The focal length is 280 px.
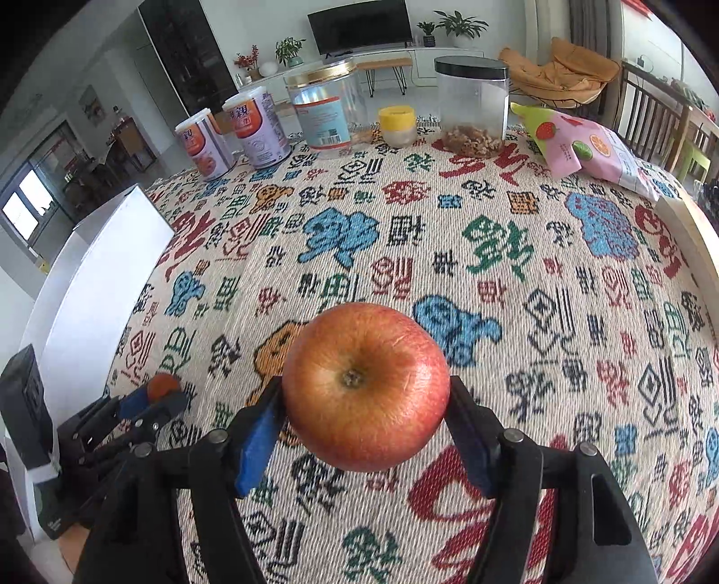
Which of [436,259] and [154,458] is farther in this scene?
[436,259]

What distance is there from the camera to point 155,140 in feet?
8.405

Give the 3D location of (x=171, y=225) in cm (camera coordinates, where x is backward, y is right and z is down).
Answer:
(-34.0, -29.9, -13.1)

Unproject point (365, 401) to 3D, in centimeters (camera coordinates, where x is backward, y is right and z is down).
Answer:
(-8.4, 0.0, 2.9)

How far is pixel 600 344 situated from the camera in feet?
0.471

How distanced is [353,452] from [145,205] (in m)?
0.382

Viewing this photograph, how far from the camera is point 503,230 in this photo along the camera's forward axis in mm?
210

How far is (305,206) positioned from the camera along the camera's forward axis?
276 millimetres

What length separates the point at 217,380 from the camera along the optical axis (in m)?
0.190

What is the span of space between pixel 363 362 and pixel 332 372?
0.011 m

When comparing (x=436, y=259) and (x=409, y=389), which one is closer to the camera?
(x=409, y=389)

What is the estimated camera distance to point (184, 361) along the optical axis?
207 mm

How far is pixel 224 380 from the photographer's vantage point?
0.189 m

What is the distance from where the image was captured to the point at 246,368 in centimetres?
19.1

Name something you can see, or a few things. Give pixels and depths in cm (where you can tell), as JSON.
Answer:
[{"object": "white box", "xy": [104, 292]}, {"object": "snack bag", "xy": [584, 148]}, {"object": "red apple", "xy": [366, 404], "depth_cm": 8.4}, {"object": "black-lidded jar", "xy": [472, 103], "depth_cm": 22.0}]

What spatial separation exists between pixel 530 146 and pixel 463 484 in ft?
1.263

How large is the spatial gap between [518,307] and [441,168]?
0.606ft

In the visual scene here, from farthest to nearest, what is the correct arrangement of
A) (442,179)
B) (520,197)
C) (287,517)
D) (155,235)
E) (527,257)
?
1. (155,235)
2. (442,179)
3. (520,197)
4. (527,257)
5. (287,517)
